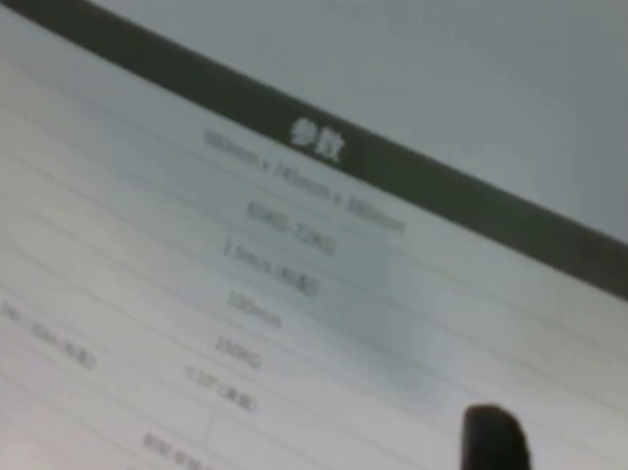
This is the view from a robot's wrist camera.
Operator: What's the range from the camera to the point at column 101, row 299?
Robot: About 17.3 centimetres.
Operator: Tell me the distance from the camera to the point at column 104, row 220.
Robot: About 17.2 centimetres.
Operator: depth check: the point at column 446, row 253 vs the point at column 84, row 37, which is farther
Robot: The point at column 84, row 37.
